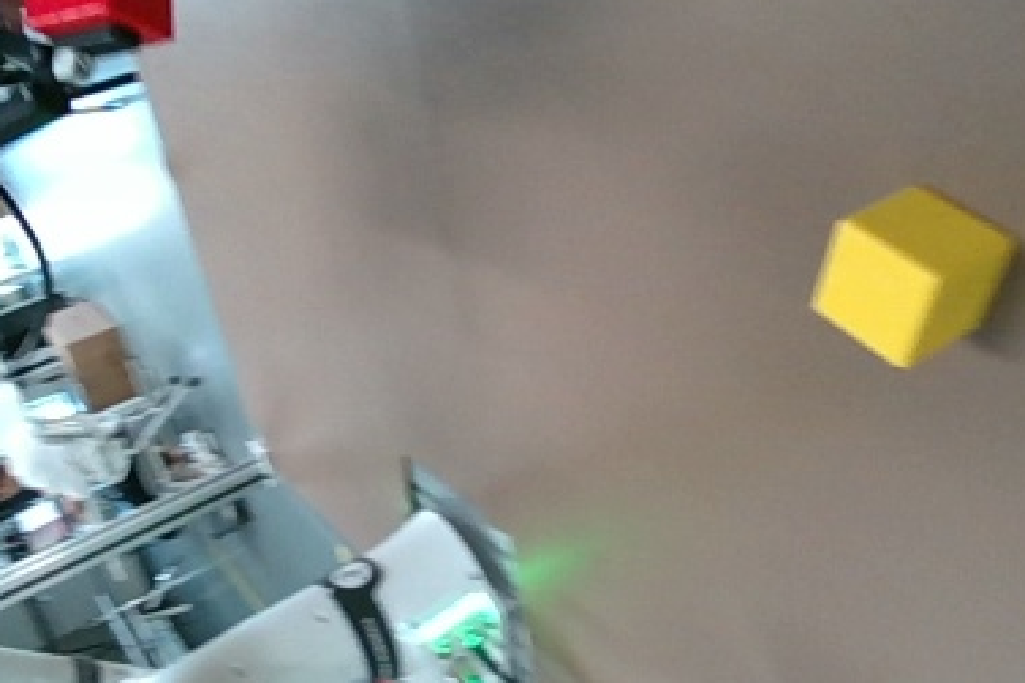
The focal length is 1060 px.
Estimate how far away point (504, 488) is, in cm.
93.4
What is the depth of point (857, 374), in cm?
52.3
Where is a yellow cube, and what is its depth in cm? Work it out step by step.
Position in the image: (914, 268)
Opposite edges: (834, 233), (986, 318)
Span in the image = √((986 − 834)² + (318 − 233)²) = 174 px
Real span ≈ 7.3 cm
Depth = focal length × real span / span in the image = 1060 × 7.3 / 174 = 44.5 cm
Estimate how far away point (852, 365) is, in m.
0.522
